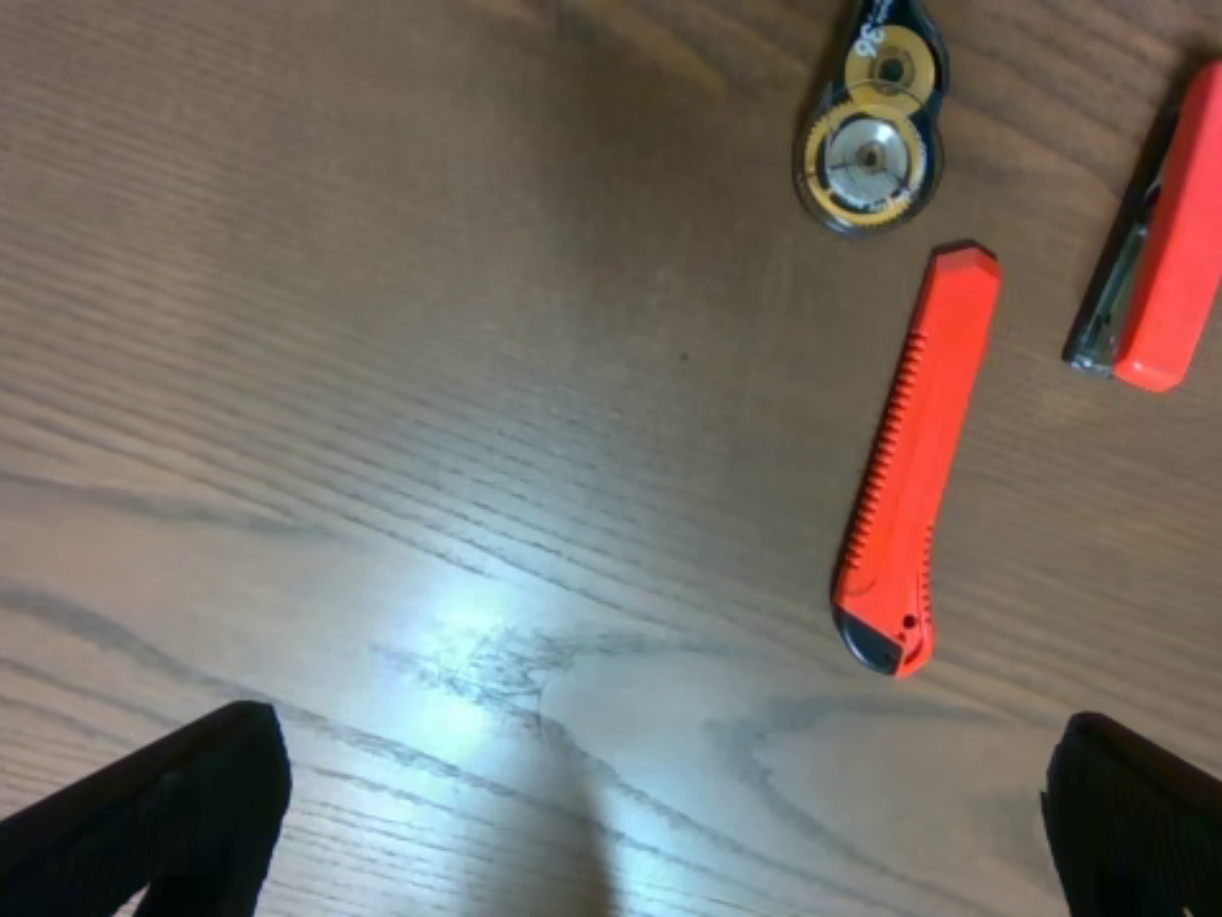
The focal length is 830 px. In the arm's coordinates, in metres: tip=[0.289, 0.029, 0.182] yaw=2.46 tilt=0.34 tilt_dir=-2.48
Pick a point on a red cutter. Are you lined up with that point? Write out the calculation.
Red cutter: pixel (879, 594)
Where the gripper would land: (613, 487)
Error right in the picture ≈ 0.090 m
Error up in the picture ≈ -0.035 m
Picture right, in the arm's axes = (cos(yaw), sin(yaw)) = (cos(2.46), sin(2.46)) = (-0.777, 0.630)
Picture up, in the arm's axes = (-sin(yaw), cos(yaw)) = (-0.630, -0.777)
Move = error right × picture right + error up × picture up = 0.090 × (-0.777, 0.630) + (-0.035) × (-0.630, -0.777) = (-0.048, 0.084) m
Target = tip + move = (0.289, 0.029) + (-0.048, 0.084) = (0.241, 0.113) m
Distance to move = √((-0.048)² + 0.084²) = 0.097 m
Lined up (within 0.02 m)? 0.097 ≥ 0.02, so no
